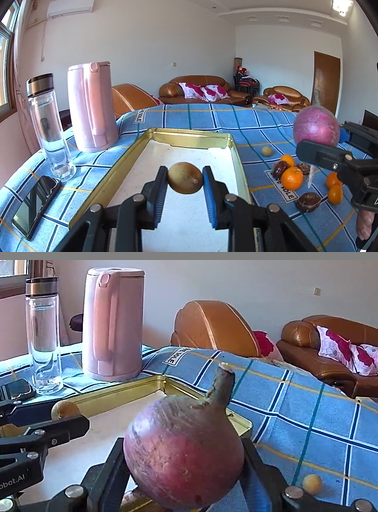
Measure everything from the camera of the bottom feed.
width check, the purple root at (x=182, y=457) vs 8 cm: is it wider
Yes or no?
No.
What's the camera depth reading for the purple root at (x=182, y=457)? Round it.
About 8 cm.
